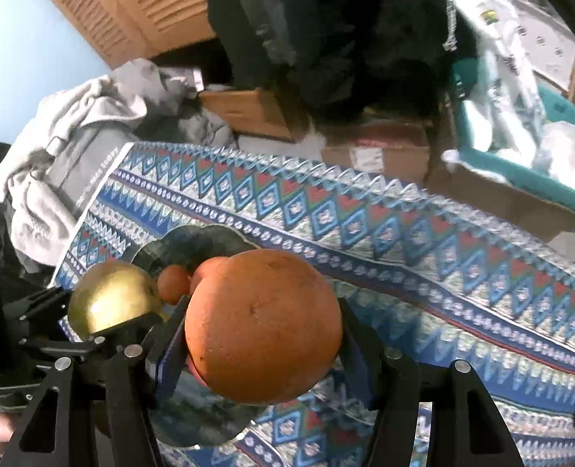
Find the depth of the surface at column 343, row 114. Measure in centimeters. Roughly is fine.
roughly 67 centimeters
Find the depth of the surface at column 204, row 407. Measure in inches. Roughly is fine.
roughly 9 inches
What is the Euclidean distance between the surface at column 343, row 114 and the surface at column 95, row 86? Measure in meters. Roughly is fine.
roughly 0.65 meters
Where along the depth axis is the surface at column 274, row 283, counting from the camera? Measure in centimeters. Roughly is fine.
roughly 8 centimeters
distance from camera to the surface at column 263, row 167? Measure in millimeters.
roughly 314 millimeters
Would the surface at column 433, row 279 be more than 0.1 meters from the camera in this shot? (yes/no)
yes
